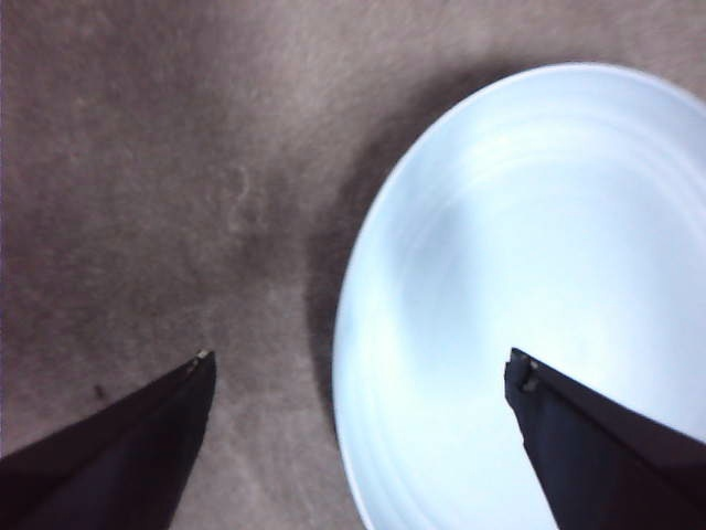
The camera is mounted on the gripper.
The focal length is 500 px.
[request] The surface at (459, 425) is further than the surface at (15, 286) by how much?
[reply] 3.3 centimetres
[request] Let me check the distance from the surface at (627, 80) to the surface at (15, 286).
[reply] 21.2 centimetres
[request] How far is the plate at (531, 287) away from the surface at (383, 251)?
[reply] 6.1 centimetres
[request] How far is it from the surface at (459, 425) over to the surface at (335, 336)?
[reply] 5.8 centimetres
[request] camera to the plate at (531, 287) distance pls
[reply] 19.1 centimetres
[request] Quick one: depth of the surface at (335, 336)?
[reply] 16.4 centimetres
[request] what depth is the surface at (370, 382) at
[reply] 17.1 centimetres
